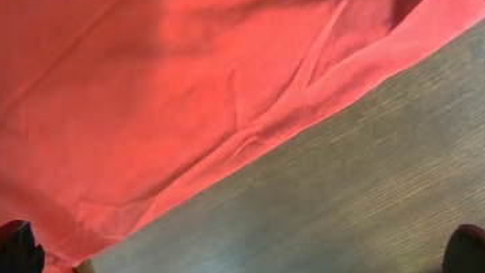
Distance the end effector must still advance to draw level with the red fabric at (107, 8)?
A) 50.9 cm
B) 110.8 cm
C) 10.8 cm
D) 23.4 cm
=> D)
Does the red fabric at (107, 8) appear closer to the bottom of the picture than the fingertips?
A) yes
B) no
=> B)
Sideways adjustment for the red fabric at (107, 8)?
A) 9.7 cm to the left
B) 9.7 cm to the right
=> A)
